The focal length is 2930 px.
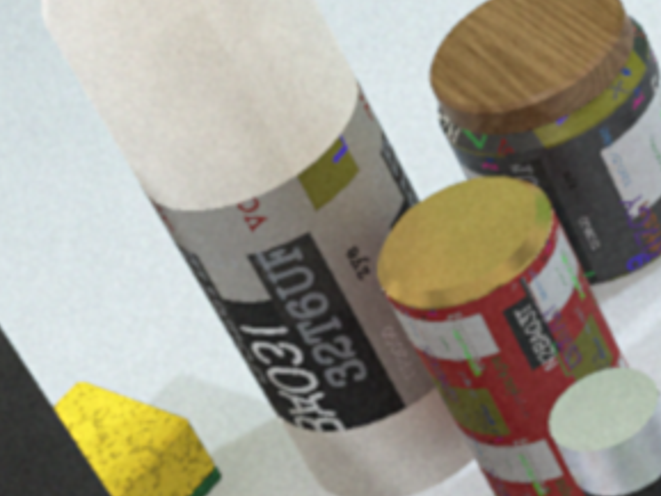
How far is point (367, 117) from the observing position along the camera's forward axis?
3.483ft

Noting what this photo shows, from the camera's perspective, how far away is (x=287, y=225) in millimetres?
1044

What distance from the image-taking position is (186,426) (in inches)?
45.65

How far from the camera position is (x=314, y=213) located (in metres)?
1.046

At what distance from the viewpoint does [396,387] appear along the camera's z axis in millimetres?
1094
